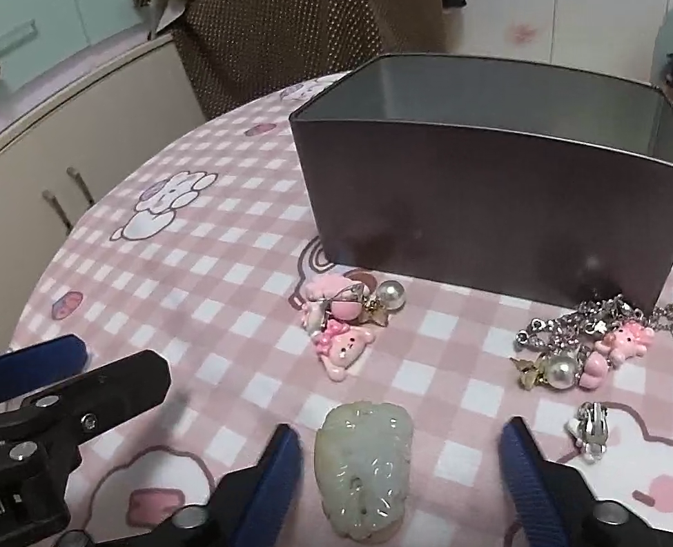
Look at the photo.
Let me know the depth of the clip earring at column 591, row 429. A rough figure will do.
The clip earring at column 591, row 429 lies at roughly 109 millimeters from the camera.
Let me know the depth of the jade pendant at column 364, row 472. A rough figure will do.
The jade pendant at column 364, row 472 lies at roughly 116 millimeters from the camera.
Let me know the depth of the spot at column 532, row 316. A rough figure will do.
The spot at column 532, row 316 lies at roughly 147 millimeters from the camera.
